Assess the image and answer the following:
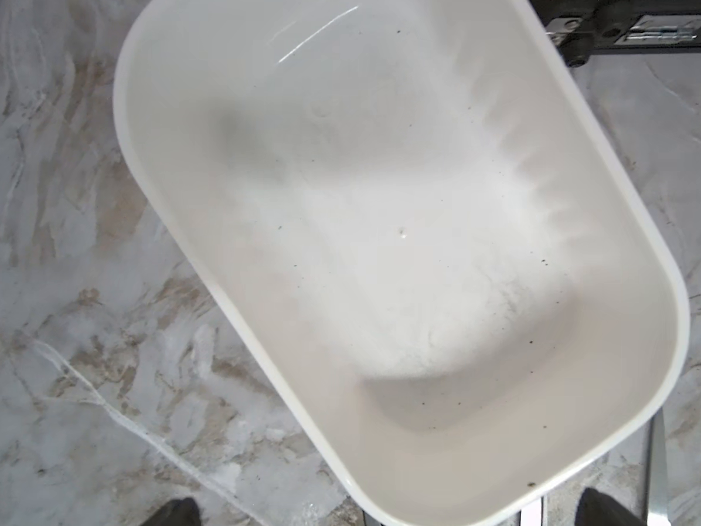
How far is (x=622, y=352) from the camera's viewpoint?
6.84 inches

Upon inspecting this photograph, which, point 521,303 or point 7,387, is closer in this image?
point 521,303

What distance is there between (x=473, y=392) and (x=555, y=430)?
0.170 feet

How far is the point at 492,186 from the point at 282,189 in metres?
0.12

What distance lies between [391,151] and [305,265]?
7.7 cm

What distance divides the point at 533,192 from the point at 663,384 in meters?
0.11

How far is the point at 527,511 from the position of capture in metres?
0.21

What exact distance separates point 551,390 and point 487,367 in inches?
1.41

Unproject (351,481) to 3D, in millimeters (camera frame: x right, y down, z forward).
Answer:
(1, 86, 162)

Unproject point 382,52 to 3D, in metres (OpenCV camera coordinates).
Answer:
(0.019, -0.106, 0.219)

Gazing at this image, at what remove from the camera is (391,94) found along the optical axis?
220mm

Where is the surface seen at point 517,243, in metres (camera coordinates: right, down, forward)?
(0.095, -0.010, 0.215)

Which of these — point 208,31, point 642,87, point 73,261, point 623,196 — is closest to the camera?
point 623,196

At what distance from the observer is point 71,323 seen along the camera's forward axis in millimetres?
243

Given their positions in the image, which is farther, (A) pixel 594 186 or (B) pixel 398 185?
(B) pixel 398 185

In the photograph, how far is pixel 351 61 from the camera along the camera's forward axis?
22.1 cm

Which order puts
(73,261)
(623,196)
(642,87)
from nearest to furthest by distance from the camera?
(623,196) < (642,87) < (73,261)

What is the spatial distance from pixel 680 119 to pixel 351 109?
0.597 ft

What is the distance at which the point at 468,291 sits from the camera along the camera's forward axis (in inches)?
8.59

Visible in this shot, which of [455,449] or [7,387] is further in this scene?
[7,387]

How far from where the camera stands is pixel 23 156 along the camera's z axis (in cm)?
24.2

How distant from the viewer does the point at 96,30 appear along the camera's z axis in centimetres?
23.5

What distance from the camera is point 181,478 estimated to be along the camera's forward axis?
240 mm
